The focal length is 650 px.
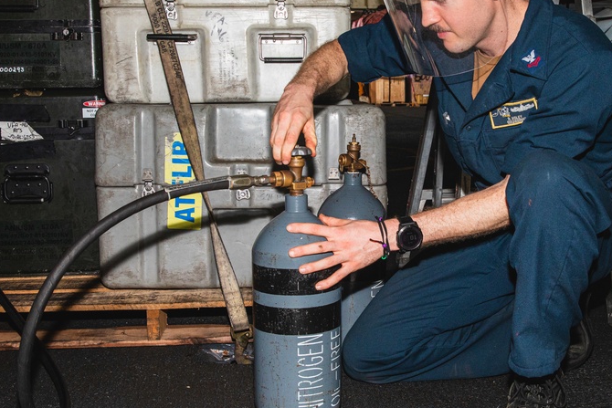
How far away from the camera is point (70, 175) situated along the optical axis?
2879mm

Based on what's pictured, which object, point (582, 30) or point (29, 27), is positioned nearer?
point (582, 30)

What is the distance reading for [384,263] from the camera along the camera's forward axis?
8.02 ft

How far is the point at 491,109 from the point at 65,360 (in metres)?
1.77

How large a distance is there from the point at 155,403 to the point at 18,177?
1315mm

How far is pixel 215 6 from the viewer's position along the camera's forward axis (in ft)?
8.65

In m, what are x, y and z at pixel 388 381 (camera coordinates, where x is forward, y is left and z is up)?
(2.20, -0.28, -0.59)

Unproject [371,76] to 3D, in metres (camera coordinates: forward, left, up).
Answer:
(2.41, -0.25, 0.48)

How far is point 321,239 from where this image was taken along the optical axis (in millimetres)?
1819

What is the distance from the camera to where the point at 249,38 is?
2663 mm

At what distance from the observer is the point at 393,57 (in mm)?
2312

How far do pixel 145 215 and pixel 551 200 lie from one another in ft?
5.35

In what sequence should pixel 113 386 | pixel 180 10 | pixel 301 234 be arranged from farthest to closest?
pixel 180 10 → pixel 113 386 → pixel 301 234

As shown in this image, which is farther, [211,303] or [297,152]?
[211,303]

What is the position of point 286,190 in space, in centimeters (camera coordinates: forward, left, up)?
(254, 8, 5)

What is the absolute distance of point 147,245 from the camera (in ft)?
8.80

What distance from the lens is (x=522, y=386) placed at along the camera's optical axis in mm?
1856

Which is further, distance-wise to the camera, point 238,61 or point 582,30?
point 238,61

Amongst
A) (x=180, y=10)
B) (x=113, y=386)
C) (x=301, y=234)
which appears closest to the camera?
(x=301, y=234)

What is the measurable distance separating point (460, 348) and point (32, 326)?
4.39 feet

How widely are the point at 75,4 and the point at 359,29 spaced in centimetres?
124

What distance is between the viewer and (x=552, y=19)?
6.23 feet

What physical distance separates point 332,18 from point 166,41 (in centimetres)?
68
